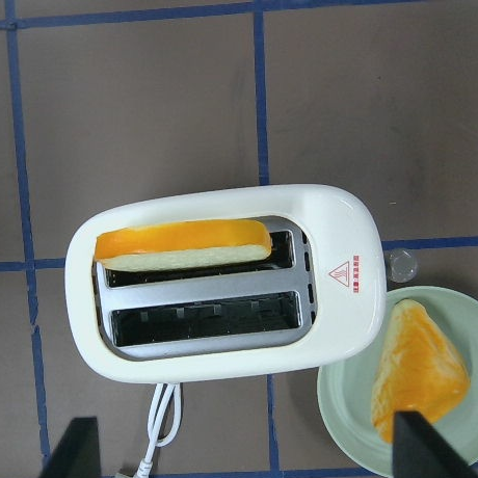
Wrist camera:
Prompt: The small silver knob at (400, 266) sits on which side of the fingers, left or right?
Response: right

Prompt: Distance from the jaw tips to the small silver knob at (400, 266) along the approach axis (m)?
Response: 0.338 metres

